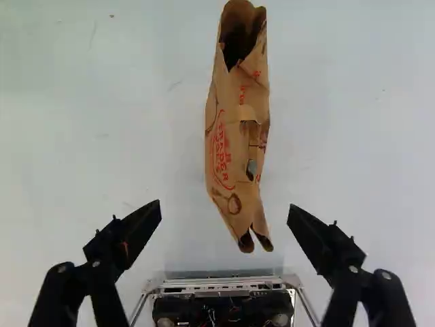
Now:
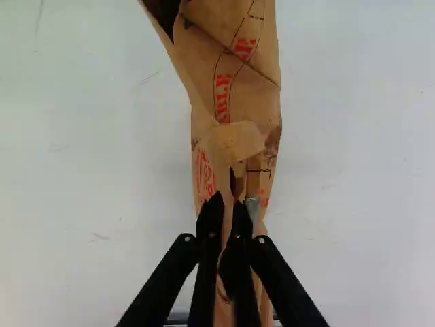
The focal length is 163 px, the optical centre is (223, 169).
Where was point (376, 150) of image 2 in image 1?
[341, 141]
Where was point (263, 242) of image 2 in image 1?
on the gripper
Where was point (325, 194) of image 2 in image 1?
[303, 173]
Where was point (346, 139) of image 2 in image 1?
[317, 132]
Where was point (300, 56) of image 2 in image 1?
[284, 72]
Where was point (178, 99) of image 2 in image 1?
[196, 100]
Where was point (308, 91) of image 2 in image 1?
[290, 97]
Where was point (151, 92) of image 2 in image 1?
[177, 95]
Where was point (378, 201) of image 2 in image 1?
[344, 181]
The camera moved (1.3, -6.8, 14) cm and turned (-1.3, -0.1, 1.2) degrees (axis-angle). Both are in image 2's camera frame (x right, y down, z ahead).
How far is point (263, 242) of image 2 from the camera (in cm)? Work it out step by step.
Match in image 1: it moves with the camera, so can't triangulate
Depth by eye ≈ 12.3 cm
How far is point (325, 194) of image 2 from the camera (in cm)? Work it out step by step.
Match in image 1: (303, 173)
Lens distortion: small
Without the rotation = (303, 173) rotated by (1.3, 0.1, -1.2) degrees = (303, 168)
Disparity in y = 168 - 194 = -26 px
Pixels from centre = 168 - 169 = -1 px
Depth = (focal length · move down - pixels from centre · move ahead) / disparity = (163 · (-6.8) - (-1) · 14) / (-26) = (-1108.4 - (-14)) / (-26) = -1094.4 / (-26) = 42.1 cm
